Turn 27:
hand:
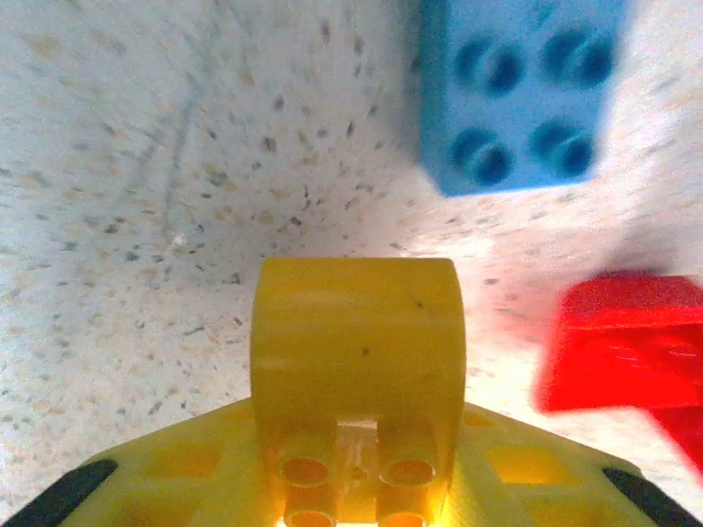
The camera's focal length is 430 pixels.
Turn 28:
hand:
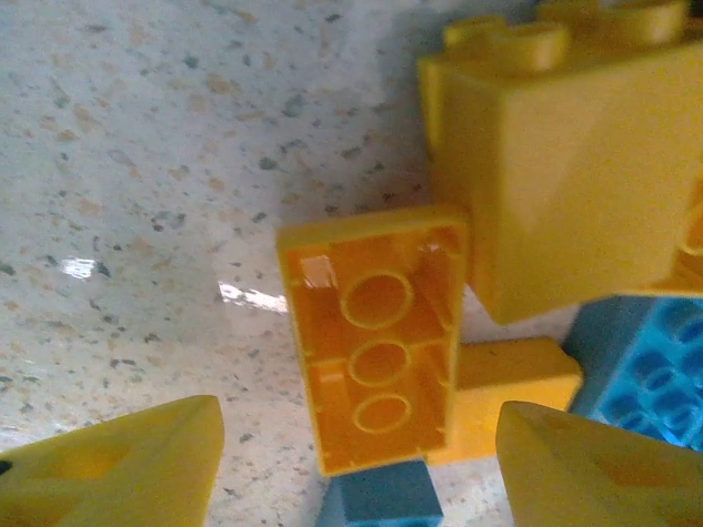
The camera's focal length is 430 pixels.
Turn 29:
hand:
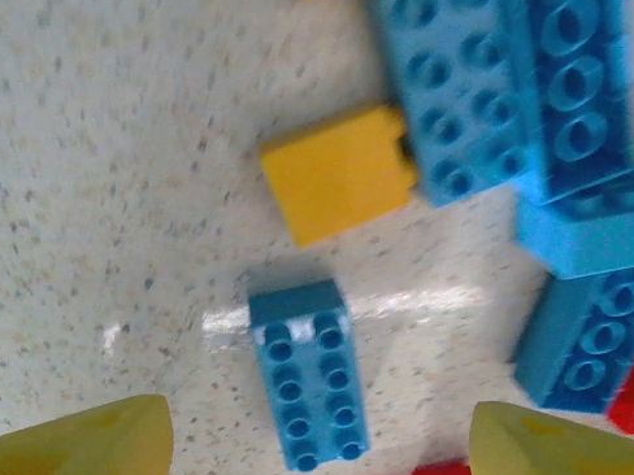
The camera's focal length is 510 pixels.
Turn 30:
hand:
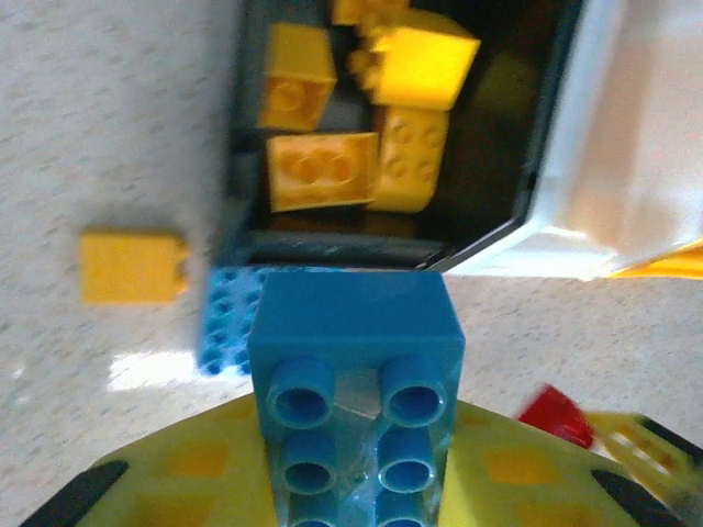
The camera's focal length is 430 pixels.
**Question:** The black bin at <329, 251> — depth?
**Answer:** 192 millimetres

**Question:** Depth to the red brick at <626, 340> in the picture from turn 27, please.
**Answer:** 108 millimetres

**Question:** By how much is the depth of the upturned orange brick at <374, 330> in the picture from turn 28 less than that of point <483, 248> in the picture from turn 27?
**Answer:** 33 millimetres

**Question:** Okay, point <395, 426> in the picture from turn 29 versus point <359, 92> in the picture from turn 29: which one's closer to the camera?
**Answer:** Point <359, 92> in the picture from turn 29

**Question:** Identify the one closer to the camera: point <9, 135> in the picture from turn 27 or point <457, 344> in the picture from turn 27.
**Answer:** Point <457, 344> in the picture from turn 27

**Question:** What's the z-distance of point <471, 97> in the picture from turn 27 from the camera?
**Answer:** 74 millimetres

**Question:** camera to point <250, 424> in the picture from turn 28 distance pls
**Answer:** 121 millimetres

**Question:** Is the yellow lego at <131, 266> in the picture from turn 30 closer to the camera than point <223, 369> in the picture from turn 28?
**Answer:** No

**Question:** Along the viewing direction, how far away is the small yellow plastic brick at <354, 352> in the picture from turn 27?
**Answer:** 63 millimetres

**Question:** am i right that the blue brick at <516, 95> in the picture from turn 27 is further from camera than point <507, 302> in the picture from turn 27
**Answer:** No

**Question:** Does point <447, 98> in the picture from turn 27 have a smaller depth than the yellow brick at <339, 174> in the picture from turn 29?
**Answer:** Yes

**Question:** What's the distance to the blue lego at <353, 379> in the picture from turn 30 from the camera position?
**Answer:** 66 millimetres

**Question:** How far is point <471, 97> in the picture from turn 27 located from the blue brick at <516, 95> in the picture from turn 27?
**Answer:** 8 millimetres

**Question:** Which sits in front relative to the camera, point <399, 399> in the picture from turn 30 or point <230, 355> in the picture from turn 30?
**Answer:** Point <399, 399> in the picture from turn 30

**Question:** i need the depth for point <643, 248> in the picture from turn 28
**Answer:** 68 millimetres

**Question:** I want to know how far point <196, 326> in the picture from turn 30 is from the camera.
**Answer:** 219 millimetres

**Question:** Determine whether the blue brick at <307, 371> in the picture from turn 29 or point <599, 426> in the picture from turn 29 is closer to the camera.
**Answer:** The blue brick at <307, 371> in the picture from turn 29

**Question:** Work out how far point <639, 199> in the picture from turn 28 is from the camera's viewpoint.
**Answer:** 63 millimetres

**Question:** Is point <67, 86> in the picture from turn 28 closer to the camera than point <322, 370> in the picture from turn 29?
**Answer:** Yes

